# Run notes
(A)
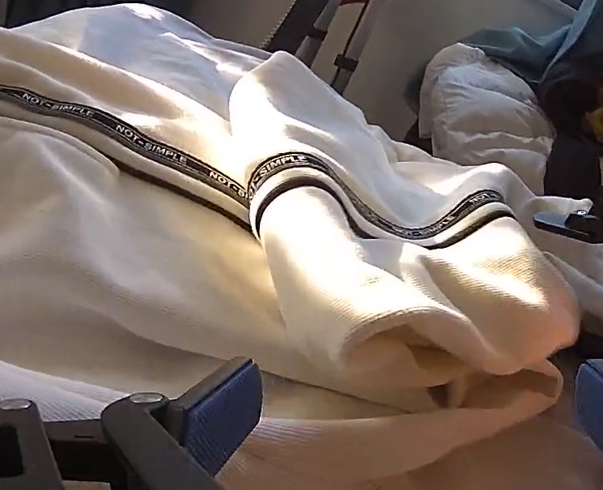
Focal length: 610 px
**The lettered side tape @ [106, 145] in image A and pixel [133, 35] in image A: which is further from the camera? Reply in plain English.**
Pixel [133, 35] in image A is the farther one.

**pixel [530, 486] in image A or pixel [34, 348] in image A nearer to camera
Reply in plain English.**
The closer one is pixel [34, 348] in image A.

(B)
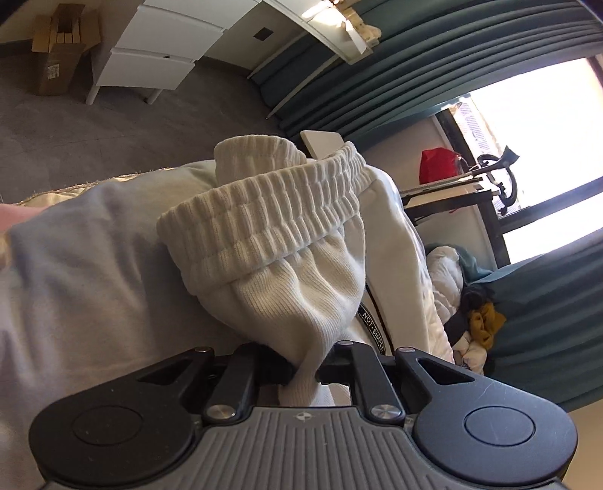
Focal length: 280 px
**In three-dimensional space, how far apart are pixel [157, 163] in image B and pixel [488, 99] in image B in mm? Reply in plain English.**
1860 millimeters or so.

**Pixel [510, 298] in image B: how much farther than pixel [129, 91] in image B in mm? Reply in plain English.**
Around 528 millimeters deeper.

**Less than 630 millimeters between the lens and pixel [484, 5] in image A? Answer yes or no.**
no

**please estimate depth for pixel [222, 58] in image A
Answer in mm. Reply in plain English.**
523 millimeters.

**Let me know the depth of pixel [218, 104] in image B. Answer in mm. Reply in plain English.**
About 1283 millimeters.

